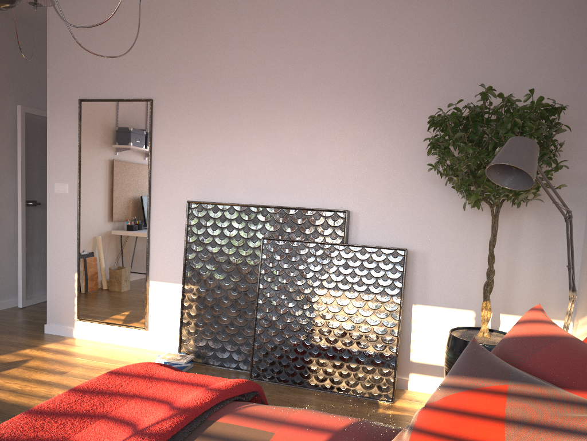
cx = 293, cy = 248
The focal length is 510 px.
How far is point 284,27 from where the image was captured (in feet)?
11.9

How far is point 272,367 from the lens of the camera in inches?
141

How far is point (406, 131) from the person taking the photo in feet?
11.3

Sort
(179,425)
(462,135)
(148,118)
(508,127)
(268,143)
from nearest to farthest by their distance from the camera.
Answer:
(179,425) < (508,127) < (462,135) < (268,143) < (148,118)

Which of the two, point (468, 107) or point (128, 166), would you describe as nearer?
point (468, 107)

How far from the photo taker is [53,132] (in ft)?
14.1

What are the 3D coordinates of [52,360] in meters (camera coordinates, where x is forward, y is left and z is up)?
(3.81, 1.81, -0.84)

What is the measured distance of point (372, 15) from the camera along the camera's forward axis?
3.45 metres

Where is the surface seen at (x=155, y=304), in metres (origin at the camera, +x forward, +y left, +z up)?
(4.15, 1.13, -0.46)

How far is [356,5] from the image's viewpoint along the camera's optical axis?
3.48 m

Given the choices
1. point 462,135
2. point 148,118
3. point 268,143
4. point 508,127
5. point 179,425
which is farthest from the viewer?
point 148,118

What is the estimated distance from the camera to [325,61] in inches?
141

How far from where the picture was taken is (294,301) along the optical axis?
3564 millimetres

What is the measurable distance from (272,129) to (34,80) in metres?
3.21

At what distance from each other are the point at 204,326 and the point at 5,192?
284 centimetres

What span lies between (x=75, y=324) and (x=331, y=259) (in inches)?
94.5

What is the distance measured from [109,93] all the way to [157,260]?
1.40 meters

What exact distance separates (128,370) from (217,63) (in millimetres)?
2616

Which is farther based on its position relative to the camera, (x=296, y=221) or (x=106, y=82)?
(x=106, y=82)

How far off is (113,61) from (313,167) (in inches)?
73.9

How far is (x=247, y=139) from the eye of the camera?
379cm

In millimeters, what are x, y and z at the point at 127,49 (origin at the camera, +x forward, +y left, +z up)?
(4019, 1314, 1576)

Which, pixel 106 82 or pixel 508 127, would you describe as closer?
pixel 508 127
